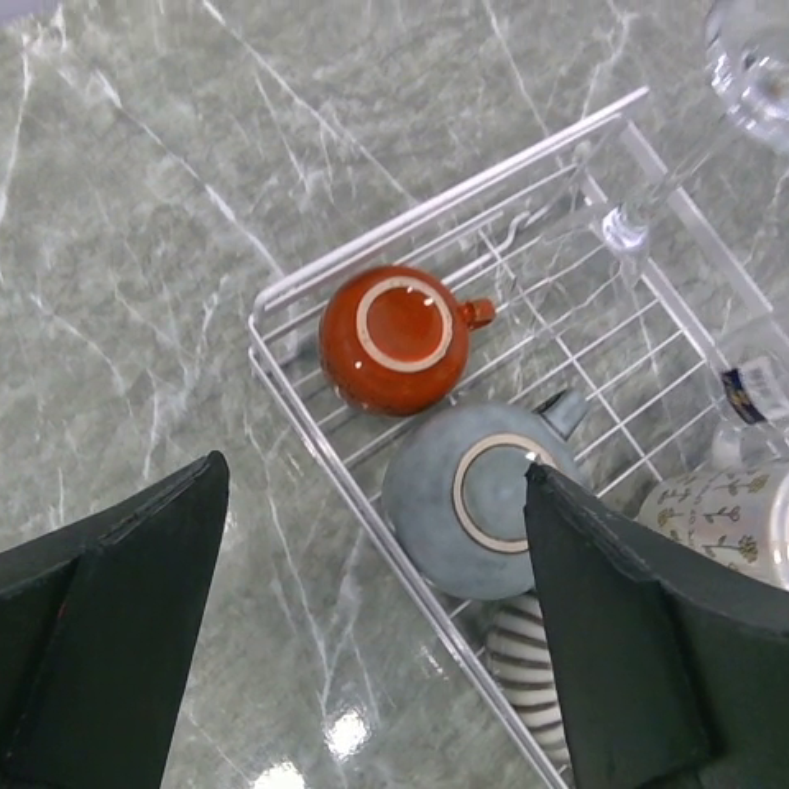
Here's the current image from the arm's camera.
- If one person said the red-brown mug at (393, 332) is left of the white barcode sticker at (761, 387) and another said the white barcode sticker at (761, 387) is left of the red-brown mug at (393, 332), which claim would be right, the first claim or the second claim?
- the first claim
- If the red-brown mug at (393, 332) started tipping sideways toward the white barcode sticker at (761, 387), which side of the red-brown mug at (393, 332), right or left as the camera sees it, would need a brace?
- right
